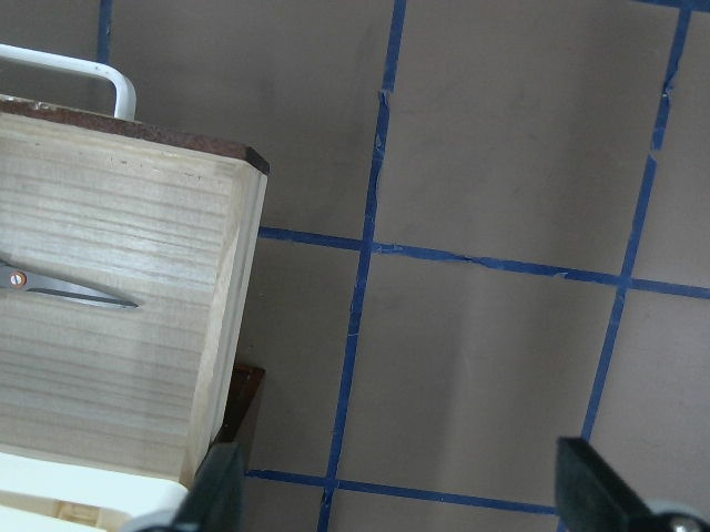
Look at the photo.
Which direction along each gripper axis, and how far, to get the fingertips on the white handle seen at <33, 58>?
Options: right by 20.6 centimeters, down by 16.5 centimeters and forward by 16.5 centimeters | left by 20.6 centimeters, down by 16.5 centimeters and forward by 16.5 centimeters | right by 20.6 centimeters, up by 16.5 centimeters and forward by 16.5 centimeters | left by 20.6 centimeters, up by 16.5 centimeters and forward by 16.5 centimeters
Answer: left by 20.6 centimeters, up by 16.5 centimeters and forward by 16.5 centimeters
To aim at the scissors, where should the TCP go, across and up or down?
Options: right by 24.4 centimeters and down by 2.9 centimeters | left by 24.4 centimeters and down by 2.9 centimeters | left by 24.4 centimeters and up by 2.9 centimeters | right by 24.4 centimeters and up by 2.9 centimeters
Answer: left by 24.4 centimeters and up by 2.9 centimeters
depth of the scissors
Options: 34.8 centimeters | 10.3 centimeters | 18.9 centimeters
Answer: 34.8 centimeters
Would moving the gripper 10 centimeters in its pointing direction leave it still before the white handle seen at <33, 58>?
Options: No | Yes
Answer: Yes
